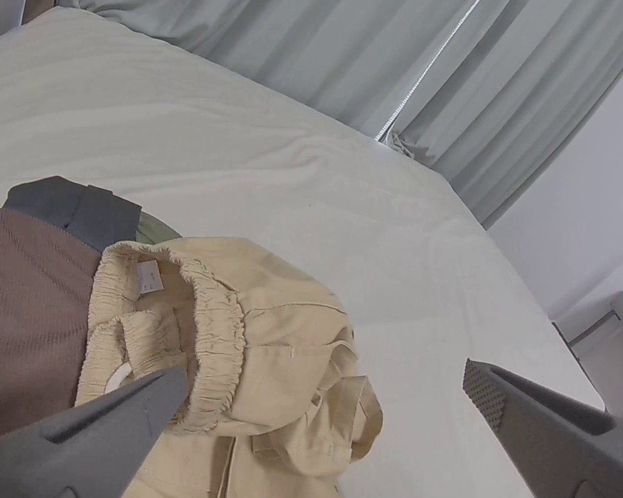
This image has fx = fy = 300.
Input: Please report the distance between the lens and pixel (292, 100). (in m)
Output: 1.065 meters
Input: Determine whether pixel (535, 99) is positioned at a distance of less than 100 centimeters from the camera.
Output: No
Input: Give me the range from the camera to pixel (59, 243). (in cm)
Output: 21.0 centimeters
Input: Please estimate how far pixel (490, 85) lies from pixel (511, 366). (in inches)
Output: 52.2 inches
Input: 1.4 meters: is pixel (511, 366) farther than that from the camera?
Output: No
